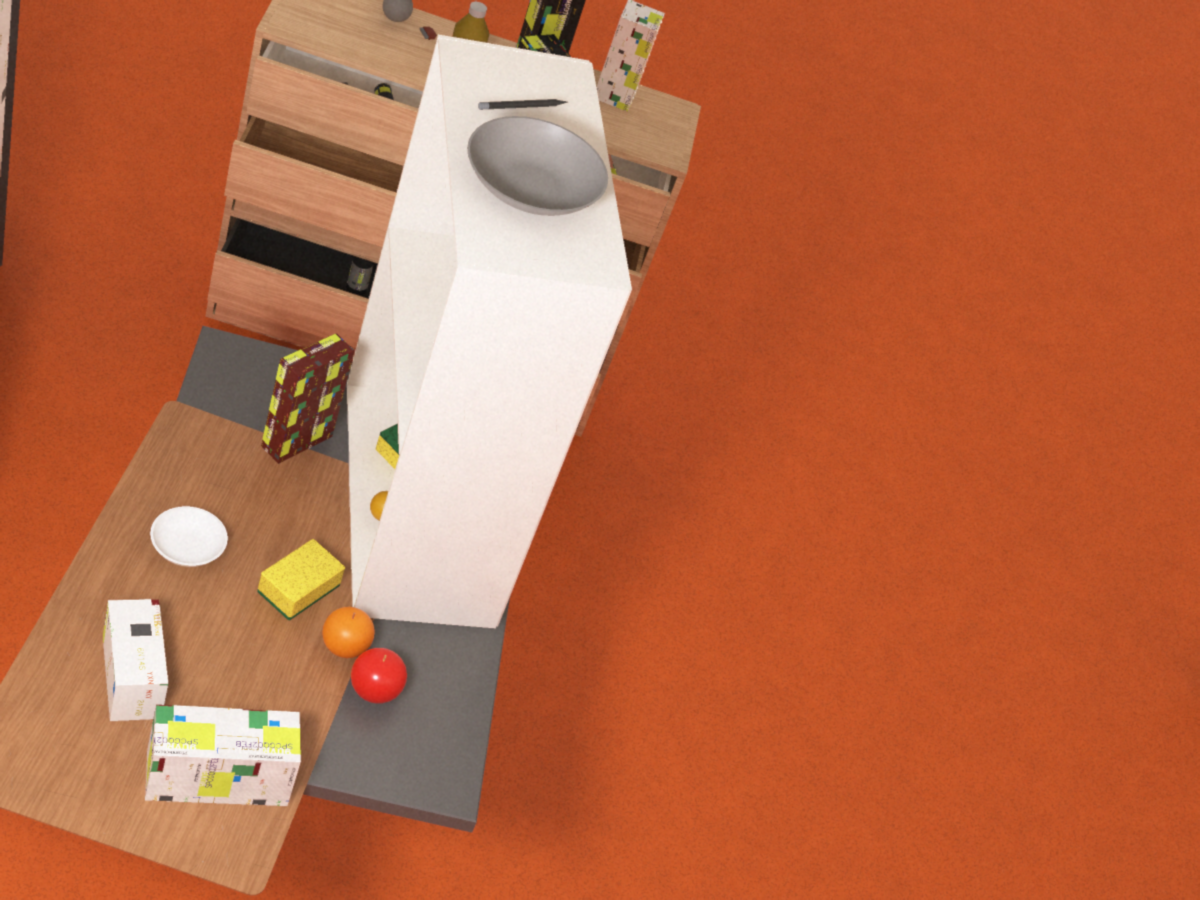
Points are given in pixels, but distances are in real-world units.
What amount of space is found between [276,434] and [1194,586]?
240.7cm

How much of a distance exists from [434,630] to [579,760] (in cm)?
98.8

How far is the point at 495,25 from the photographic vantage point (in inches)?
189.32

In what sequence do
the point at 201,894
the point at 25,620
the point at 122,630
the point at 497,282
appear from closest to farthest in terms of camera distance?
the point at 497,282
the point at 122,630
the point at 201,894
the point at 25,620

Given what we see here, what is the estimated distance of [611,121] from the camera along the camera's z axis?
341.5 centimetres

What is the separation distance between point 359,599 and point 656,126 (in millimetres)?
1415

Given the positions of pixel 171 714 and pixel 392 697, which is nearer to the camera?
pixel 171 714

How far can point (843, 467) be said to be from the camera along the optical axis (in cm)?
403.7

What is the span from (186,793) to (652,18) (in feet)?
5.890

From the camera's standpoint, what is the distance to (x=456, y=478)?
2.197 m

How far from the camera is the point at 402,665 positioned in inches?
89.76

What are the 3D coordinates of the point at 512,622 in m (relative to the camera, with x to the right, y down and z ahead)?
(-0.166, 0.326, 3.486)

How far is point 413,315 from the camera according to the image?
7.638 feet

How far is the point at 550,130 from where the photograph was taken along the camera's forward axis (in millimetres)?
2104

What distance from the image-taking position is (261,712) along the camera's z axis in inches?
83.61

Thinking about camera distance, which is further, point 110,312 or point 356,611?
point 110,312

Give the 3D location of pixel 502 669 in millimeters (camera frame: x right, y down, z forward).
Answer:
(-180, 406, 3404)
